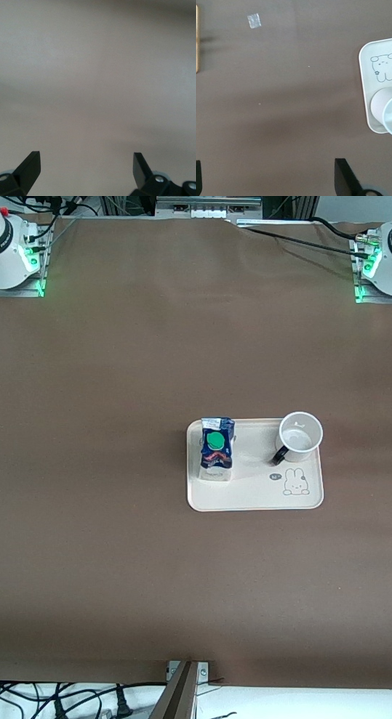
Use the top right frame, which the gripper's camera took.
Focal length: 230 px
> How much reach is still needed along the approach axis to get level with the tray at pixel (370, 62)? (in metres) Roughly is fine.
Close to 0.37 metres.
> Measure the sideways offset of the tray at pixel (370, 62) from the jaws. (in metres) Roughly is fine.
Something like 0.21 metres right.
